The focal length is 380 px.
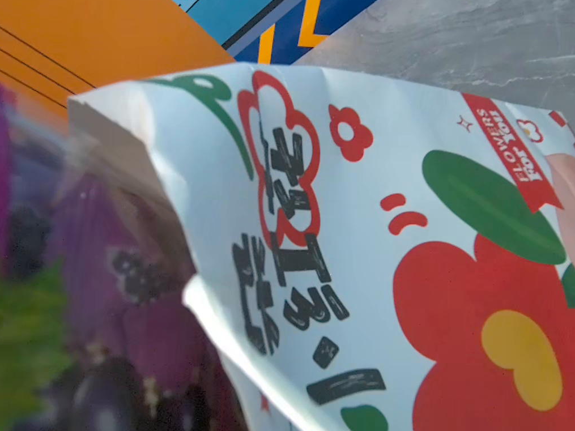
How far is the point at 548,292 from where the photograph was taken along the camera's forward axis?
0.15 m

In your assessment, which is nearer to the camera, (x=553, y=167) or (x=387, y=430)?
(x=387, y=430)

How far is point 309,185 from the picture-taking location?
134mm

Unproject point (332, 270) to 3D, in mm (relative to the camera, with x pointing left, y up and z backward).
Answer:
(-15, -17, -125)

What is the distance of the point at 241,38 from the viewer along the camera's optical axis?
573mm

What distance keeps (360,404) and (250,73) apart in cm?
10.2

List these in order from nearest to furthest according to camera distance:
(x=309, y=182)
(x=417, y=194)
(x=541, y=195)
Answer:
1. (x=309, y=182)
2. (x=417, y=194)
3. (x=541, y=195)

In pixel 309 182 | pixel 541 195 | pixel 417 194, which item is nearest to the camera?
pixel 309 182

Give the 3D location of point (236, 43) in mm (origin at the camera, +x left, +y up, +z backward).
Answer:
(76, 235, -580)

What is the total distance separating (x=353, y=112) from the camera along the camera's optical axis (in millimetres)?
159

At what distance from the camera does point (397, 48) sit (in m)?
0.47

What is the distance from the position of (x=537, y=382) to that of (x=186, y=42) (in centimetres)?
57.7

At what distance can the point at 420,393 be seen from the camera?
11.7cm

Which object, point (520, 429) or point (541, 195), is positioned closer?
point (520, 429)

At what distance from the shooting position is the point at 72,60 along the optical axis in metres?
0.58

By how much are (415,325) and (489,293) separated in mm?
38

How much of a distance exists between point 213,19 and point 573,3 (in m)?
0.42

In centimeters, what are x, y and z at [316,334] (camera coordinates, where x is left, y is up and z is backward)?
(-0.8, -3.3, -11.0)

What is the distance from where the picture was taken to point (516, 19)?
384 mm

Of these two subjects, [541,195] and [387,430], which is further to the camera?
[541,195]

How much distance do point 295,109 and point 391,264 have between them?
63 mm

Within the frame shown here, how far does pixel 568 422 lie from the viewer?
129mm

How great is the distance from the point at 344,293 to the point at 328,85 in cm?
7.9
